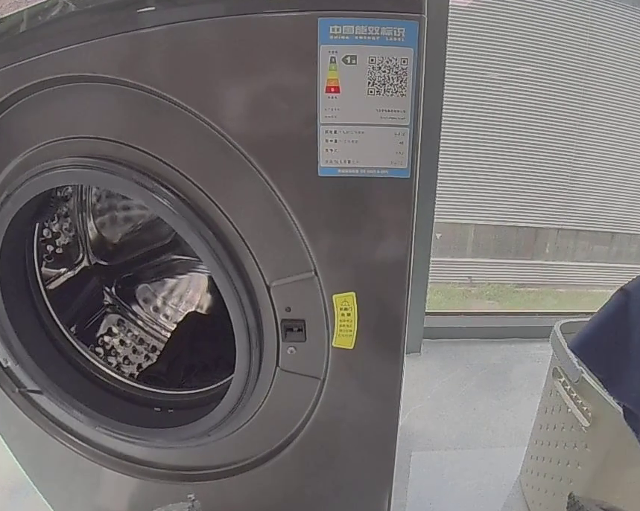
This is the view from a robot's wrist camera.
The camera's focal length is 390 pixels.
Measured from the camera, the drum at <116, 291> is 69.8 centimeters away.
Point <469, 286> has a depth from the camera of 115.7 centimeters.
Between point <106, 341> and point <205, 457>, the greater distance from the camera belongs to point <106, 341>.
